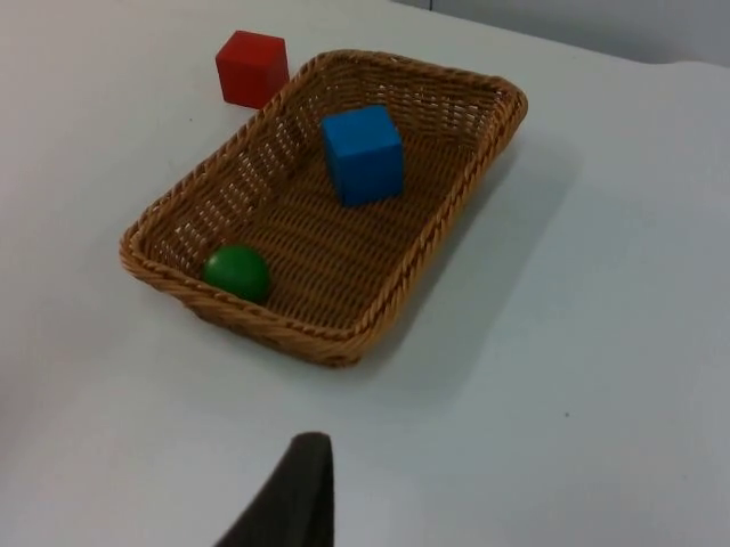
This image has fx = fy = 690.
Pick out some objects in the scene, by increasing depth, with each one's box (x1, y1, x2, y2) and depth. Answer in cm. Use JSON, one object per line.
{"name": "green ball", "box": [202, 245, 270, 303], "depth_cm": 46.0}
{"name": "brown wicker basket", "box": [120, 50, 527, 367], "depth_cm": 49.7}
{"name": "blue cube", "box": [322, 106, 404, 206], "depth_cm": 50.6}
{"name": "red cube", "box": [216, 31, 289, 108], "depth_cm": 61.7}

